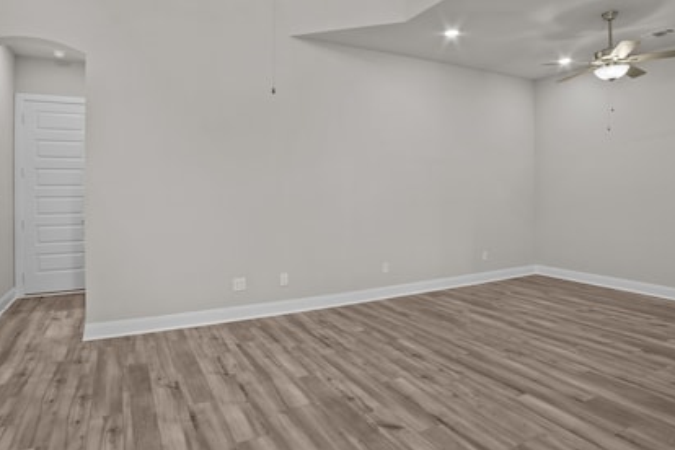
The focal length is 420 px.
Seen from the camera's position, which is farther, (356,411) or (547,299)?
(547,299)

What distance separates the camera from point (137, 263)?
3806 millimetres

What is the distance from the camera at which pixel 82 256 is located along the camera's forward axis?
5.28 meters

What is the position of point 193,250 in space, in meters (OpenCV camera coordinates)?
(-1.39, 0.22, 4.03)

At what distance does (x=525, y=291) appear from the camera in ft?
18.1

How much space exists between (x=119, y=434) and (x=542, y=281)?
18.2 feet

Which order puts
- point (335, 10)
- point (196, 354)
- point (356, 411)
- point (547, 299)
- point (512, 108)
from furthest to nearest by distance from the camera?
point (512, 108) → point (547, 299) → point (335, 10) → point (196, 354) → point (356, 411)

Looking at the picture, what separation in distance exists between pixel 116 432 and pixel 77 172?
12.8 ft

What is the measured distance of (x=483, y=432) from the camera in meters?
2.33

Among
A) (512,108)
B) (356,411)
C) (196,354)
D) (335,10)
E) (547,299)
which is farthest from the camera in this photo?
(512,108)

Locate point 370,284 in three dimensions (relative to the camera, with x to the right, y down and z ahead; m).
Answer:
(0.39, 0.68, 5.07)

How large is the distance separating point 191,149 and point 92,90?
0.96 metres

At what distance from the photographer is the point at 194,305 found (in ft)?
13.4

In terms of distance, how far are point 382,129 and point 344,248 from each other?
4.94ft

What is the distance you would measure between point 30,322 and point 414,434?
3886mm

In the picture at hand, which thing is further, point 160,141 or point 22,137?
point 22,137

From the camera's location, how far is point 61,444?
220cm

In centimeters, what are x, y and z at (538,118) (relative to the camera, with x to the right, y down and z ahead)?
(308, -167, 643)

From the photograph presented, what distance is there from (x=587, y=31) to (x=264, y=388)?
477 cm

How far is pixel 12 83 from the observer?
460cm

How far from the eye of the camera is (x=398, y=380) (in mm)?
2948

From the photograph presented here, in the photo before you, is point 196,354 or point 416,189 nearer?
point 196,354

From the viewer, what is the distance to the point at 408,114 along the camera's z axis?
17.2ft
